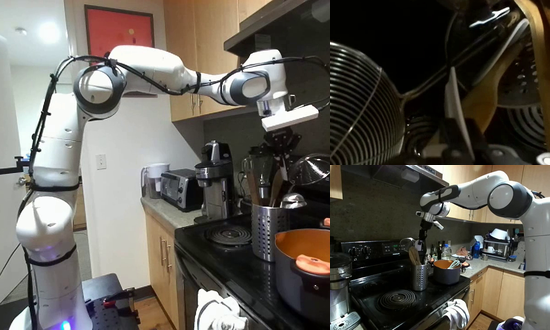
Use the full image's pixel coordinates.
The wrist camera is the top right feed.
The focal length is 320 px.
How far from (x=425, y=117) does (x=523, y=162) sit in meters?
0.39

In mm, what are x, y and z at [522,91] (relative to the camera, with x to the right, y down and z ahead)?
(77, 9, 318)

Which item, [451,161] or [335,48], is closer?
[451,161]

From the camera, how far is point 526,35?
1.043 ft

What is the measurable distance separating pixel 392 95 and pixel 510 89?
0.13 m

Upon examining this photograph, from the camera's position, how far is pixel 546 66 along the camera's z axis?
289mm

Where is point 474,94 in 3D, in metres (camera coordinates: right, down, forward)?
(0.029, 0.010, 0.278)

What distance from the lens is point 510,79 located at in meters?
0.33

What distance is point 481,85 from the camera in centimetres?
28.3

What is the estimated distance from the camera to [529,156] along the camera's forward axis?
544mm

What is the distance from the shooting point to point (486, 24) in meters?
0.32

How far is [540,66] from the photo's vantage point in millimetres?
293

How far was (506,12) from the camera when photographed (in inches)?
12.80

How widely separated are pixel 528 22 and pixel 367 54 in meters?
0.26

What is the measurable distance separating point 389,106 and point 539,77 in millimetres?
131
